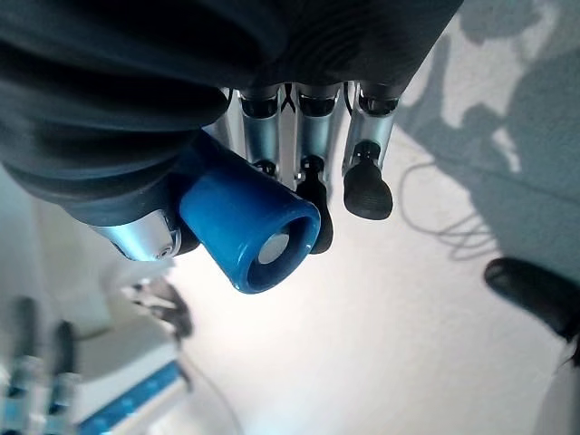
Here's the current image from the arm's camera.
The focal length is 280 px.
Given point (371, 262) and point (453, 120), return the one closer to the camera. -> point (453, 120)
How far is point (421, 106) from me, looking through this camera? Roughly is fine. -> about 449 millimetres
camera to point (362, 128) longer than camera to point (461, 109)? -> no
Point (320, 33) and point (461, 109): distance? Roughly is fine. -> about 464 millimetres
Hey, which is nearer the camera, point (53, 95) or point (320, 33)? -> point (53, 95)
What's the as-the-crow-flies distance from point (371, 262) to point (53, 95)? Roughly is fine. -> about 598 millimetres
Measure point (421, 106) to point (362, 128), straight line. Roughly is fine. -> about 399 millimetres
